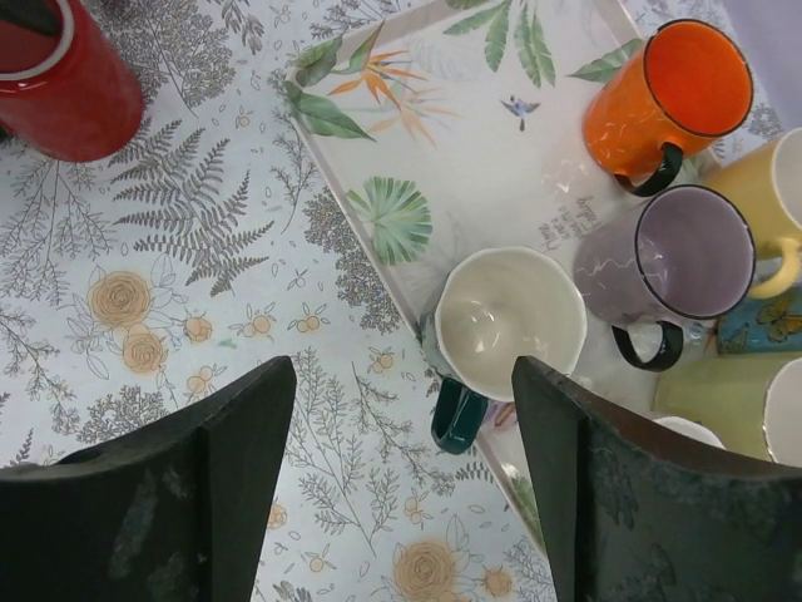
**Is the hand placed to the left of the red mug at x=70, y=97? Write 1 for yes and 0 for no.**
0

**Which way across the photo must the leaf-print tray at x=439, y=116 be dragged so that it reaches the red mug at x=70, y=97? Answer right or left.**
left

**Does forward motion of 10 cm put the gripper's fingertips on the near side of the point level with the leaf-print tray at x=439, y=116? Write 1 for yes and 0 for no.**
1

